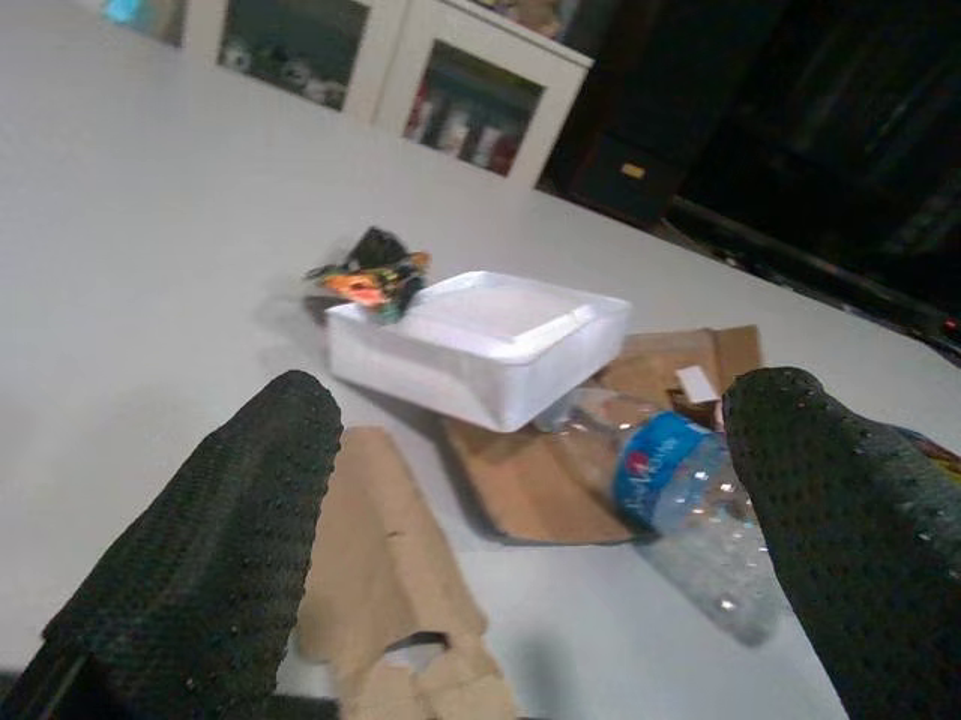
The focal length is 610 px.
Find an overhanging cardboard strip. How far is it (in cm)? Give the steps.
Pixel: (385, 584)
Edge pixels: (298, 639), (454, 562)
Apparent size = √((454 - 298)² + (639 - 562)²) = 174 px
Physical size ≈ 5.7 cm
Depth = focal length · physical size / apparent size = 610 · 5.7 / 174 = 20.0 cm
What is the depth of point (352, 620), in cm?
18.1
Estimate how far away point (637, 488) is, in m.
0.26
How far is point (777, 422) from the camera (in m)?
0.09
